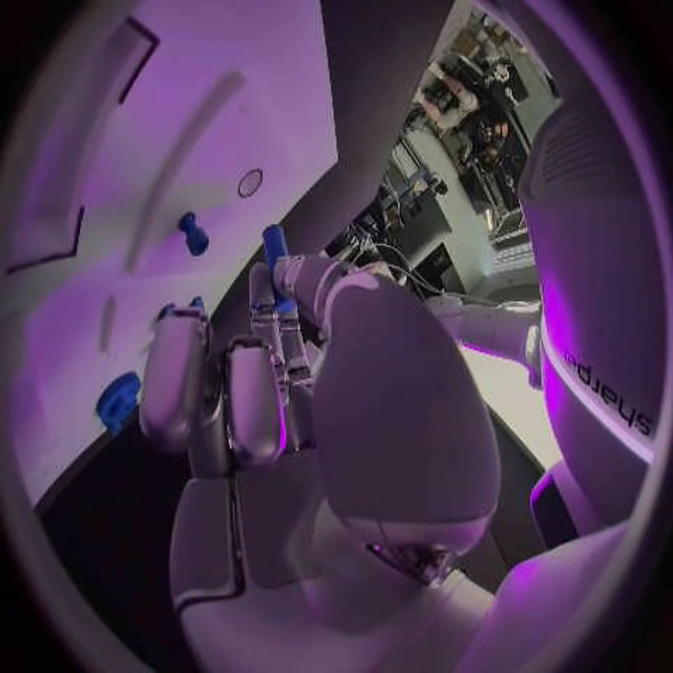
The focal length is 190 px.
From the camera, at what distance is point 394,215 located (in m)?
1.252

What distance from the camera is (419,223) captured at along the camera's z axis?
125.8cm

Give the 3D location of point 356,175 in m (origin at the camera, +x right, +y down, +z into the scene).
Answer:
(0.042, -0.222, 0.280)

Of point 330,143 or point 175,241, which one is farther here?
point 330,143

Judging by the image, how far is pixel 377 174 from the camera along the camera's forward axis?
35.3 cm

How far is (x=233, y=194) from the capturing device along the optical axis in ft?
0.353

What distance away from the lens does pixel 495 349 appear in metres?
0.348

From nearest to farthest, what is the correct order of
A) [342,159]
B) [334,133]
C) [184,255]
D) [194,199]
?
1. [194,199]
2. [184,255]
3. [334,133]
4. [342,159]

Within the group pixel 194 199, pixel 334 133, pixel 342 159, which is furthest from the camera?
pixel 342 159

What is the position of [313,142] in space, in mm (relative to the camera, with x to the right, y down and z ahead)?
(-17, -137, 132)

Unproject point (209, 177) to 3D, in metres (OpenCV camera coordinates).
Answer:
(-0.070, -0.073, 0.079)

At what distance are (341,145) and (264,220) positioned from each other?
11.0 centimetres

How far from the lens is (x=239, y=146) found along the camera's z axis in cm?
8.1

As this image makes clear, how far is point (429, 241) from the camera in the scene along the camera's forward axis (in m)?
1.291

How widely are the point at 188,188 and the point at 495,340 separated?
21.24 inches

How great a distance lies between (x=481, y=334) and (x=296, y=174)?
0.465 metres

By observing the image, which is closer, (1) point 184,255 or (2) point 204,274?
(1) point 184,255

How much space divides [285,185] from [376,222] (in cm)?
67.2

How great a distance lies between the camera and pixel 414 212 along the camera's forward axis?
4.054 ft

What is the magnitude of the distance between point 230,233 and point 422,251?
1.483m

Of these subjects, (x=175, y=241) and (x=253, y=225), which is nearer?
(x=175, y=241)

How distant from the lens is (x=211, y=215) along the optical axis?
104mm

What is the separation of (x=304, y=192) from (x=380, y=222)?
23.95 inches
